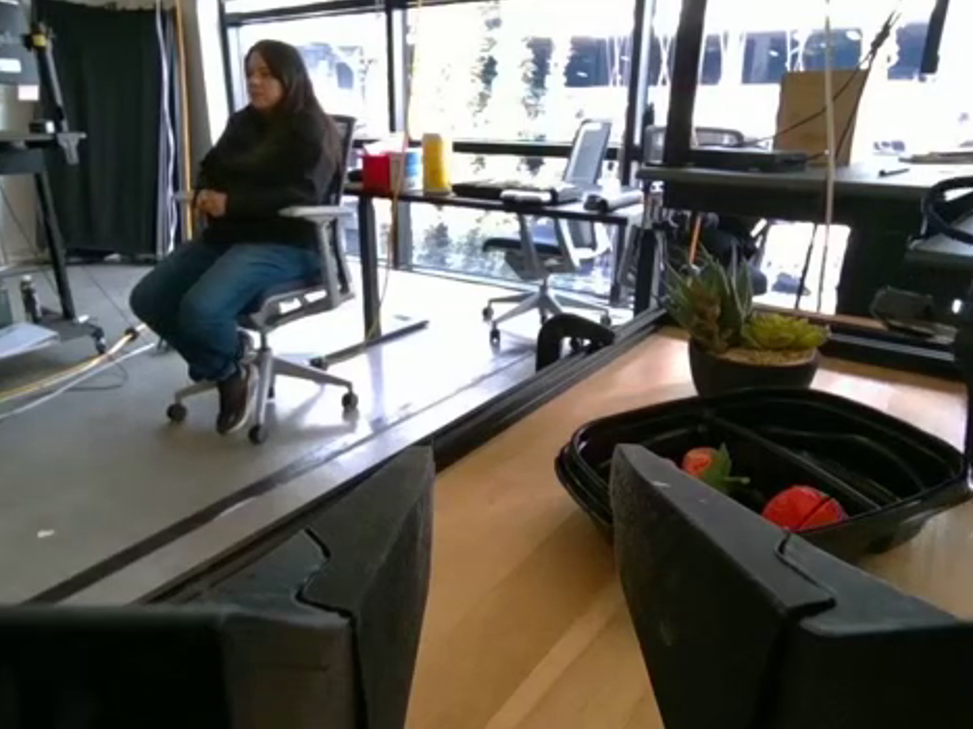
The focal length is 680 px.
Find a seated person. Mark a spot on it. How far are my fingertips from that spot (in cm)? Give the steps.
Where the fingertips would meet: at (523, 478), depth: about 11.0 cm
Seated person: at (248, 209), depth: about 212.5 cm
Ahead = object depth - fingertip depth = 212.5 - 11.0 = 201.5 cm
Right of the fingertips: about -67.9 cm
Down from the fingertips: about -49.8 cm
Straight-line distance = sqrt(ahead^2 + right^2 + down^2) = sqrt(201.5^2 + (-67.9)^2 + (-49.8)^2) = 218.4 cm
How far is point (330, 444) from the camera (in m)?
2.310
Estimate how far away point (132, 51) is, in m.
3.524
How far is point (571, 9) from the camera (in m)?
3.282
